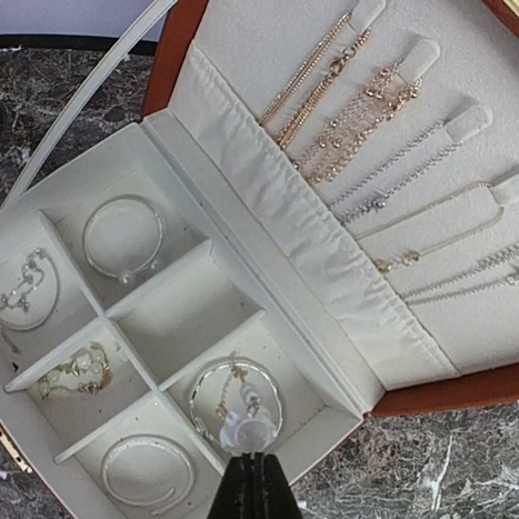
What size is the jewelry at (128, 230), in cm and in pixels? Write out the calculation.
True size ≈ 5.8 cm
Opposite edges: (96, 269), (149, 206)
Size in the image = √((149 - 96)² + (269 - 206)²) = 82 px
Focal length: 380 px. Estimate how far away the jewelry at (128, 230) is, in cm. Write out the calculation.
Depth = focal length × true size / size in the image = 380 × 5.8 / 82 = 26.9 cm
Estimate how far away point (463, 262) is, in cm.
13.4
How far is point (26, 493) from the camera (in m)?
0.21
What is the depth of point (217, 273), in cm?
26.4
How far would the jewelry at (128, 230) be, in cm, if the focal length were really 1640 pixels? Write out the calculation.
Depth = focal length × true size / size in the image = 1640 × 5.8 / 82 = 116.0 cm
